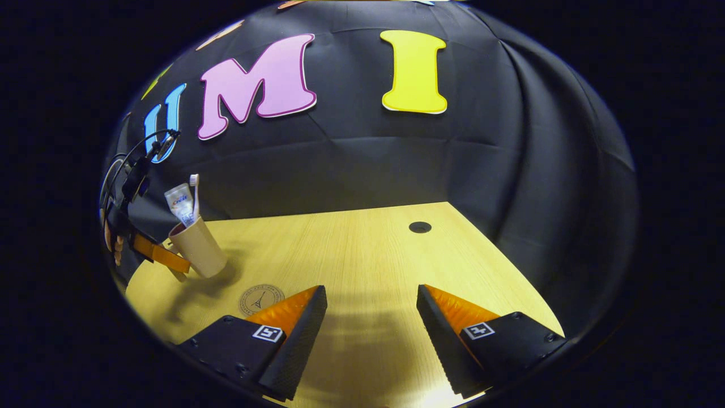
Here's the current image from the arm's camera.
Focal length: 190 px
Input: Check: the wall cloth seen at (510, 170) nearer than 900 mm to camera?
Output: Yes
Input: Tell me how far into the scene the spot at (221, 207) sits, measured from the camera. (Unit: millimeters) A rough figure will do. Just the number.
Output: 484
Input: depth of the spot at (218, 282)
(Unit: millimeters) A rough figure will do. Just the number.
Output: 245
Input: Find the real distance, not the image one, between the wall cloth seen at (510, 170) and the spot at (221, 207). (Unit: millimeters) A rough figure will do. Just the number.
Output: 957
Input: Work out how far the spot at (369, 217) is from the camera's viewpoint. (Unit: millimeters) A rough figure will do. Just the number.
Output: 468
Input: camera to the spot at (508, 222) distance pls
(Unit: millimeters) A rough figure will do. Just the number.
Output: 437
